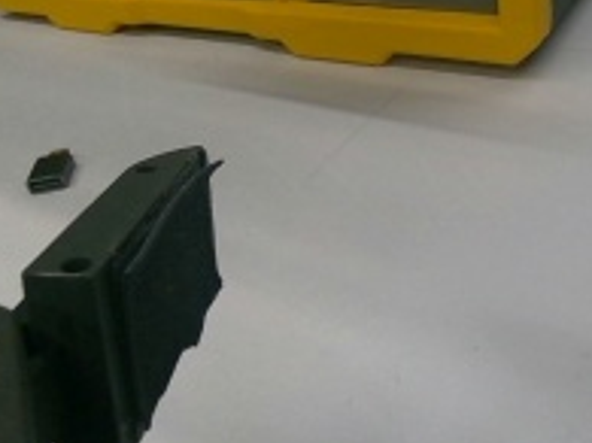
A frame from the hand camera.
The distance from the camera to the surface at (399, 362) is 0.175 meters.
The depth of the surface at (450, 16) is 0.279 meters.
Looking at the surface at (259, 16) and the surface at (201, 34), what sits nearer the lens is the surface at (259, 16).
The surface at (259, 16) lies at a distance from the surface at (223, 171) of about 0.110 meters.
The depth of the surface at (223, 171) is 0.265 meters.
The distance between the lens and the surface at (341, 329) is 0.188 meters.
